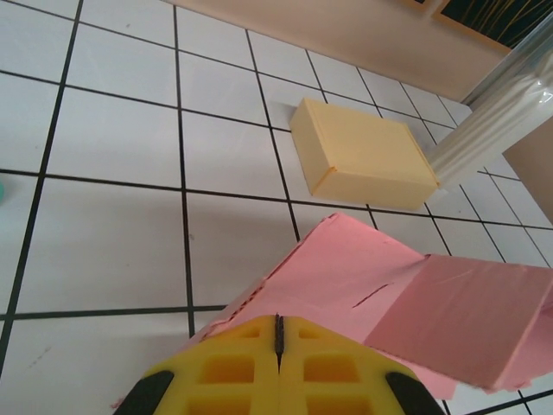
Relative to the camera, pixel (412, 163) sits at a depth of 0.382 metres.
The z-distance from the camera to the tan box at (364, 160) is 0.346 metres.
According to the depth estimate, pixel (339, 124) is 0.365 metres from the camera.
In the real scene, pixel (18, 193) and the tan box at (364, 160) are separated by 0.290 metres, point to point.
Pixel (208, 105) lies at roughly 0.357 metres from the camera.
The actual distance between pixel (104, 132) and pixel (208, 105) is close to 0.114 metres.
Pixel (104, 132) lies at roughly 0.282 metres from the camera.
